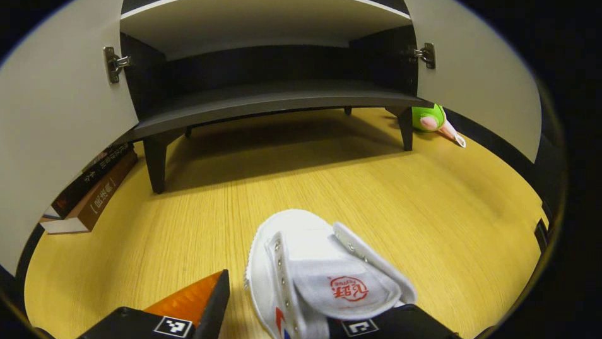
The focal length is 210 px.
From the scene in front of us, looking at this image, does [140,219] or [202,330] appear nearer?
[202,330]

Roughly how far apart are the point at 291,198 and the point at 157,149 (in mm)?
201

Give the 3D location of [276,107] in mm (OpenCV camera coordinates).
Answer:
(-26, -82, 220)

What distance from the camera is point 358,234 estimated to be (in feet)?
0.64

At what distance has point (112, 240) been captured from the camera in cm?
15.8

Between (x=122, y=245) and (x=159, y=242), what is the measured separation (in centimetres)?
5.9

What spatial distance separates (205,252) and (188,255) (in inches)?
0.76

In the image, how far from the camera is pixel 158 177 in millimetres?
239

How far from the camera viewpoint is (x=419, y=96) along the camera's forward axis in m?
0.31

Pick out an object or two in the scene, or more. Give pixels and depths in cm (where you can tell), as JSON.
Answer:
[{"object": "plush toy", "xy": [431, 118]}, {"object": "floor", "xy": [310, 172], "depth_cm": 29.4}]

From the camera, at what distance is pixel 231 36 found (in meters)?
0.33

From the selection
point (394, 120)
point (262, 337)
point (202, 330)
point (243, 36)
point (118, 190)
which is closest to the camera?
point (202, 330)

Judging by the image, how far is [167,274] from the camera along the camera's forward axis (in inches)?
5.42

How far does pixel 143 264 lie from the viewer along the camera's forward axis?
0.463ft

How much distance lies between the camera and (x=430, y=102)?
0.29 meters

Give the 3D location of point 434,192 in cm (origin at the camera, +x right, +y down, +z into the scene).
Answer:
(20.4, 3.3, 25.6)

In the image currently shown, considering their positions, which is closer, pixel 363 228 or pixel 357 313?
pixel 357 313

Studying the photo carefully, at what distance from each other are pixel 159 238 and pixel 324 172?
243 mm
